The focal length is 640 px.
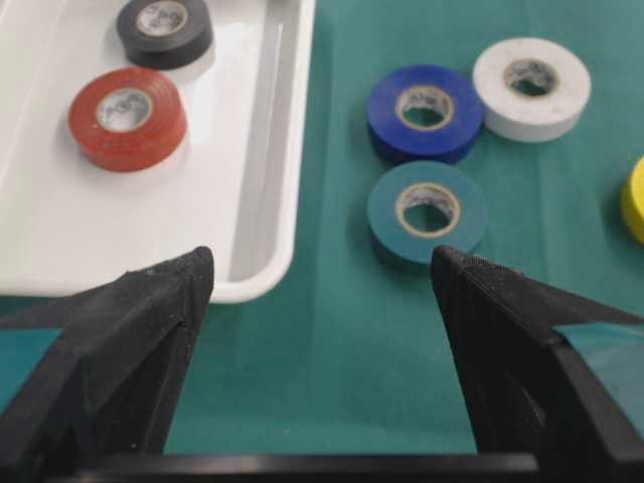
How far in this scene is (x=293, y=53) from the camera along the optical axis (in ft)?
1.372

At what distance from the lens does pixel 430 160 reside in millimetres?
403

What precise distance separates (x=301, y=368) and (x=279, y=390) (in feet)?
0.056

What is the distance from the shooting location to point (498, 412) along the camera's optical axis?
128 mm

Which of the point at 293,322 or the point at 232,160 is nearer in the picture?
the point at 293,322

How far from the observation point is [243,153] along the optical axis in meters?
0.423

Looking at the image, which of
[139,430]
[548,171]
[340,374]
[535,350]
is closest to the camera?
[535,350]

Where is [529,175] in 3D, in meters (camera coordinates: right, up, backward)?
(0.138, 0.039, -0.408)

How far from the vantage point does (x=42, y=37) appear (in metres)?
0.474

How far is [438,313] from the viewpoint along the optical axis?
0.365 metres

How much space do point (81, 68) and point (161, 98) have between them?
0.088m

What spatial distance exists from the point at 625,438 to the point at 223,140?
371 millimetres

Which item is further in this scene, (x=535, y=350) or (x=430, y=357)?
(x=430, y=357)

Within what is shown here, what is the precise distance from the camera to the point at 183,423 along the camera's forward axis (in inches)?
13.43

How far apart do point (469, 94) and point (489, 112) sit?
0.018 m

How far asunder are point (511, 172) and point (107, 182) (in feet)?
0.856

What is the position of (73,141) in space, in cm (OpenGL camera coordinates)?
(-16.2, 6.5, -43.3)

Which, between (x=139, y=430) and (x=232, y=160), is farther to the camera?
(x=232, y=160)

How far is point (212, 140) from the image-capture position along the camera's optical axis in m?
0.429

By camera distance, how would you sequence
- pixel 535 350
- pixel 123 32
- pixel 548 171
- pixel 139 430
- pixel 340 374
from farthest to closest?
pixel 123 32
pixel 548 171
pixel 340 374
pixel 139 430
pixel 535 350

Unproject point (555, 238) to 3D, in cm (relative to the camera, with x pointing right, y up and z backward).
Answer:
(14.6, -0.1, -38.5)

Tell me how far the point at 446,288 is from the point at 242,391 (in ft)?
0.722

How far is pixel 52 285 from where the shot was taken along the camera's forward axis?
340 mm
